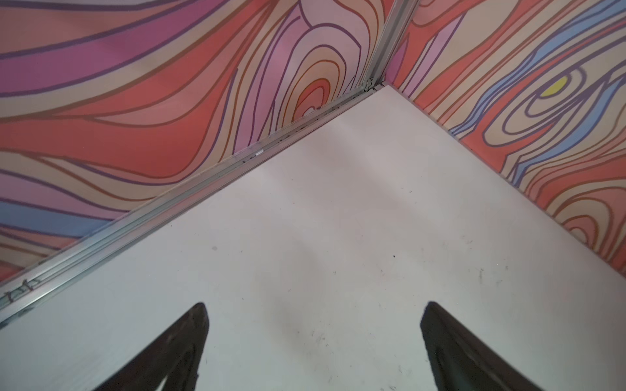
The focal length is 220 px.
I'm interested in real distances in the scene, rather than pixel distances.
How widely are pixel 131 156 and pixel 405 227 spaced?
34.0 cm

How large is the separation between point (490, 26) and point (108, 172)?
56.4 centimetres

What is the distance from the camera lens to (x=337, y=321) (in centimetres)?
23.1

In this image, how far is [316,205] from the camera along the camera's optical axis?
29.1cm

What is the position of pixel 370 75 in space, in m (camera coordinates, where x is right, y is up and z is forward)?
(0.126, 0.249, 0.499)

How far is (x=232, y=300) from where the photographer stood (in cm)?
22.0

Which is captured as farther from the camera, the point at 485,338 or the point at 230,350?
the point at 485,338

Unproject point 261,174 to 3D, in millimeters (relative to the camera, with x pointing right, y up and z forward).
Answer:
(-73, 22, 296)

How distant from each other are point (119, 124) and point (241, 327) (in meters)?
0.214

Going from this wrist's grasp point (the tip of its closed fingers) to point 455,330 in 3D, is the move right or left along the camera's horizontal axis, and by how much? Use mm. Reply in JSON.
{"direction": "right", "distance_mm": 50}

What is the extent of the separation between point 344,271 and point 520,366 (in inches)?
8.87

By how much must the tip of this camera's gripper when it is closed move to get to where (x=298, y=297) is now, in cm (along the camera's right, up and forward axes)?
(-1.7, -5.5, 14.0)

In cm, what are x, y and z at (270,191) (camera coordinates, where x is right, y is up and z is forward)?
(-5.8, 0.1, 28.7)

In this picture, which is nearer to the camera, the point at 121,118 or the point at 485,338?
the point at 121,118

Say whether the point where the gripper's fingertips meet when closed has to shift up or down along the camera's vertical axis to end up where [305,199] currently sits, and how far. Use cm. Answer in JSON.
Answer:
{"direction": "up", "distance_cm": 4.1}

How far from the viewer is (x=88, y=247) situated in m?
0.237

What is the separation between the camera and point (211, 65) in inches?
9.11

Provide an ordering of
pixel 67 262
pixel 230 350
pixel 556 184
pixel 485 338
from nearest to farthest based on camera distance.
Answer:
pixel 230 350 → pixel 67 262 → pixel 485 338 → pixel 556 184

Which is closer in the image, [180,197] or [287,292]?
[287,292]

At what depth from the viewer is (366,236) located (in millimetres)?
286

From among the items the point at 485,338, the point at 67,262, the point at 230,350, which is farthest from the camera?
the point at 485,338

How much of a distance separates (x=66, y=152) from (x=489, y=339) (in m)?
0.470

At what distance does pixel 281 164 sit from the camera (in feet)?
1.023

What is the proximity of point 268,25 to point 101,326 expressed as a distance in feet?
1.052

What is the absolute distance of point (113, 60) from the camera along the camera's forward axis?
0.172m

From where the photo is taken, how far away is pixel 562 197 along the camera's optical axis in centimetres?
39.2

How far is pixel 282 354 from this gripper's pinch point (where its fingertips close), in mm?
151
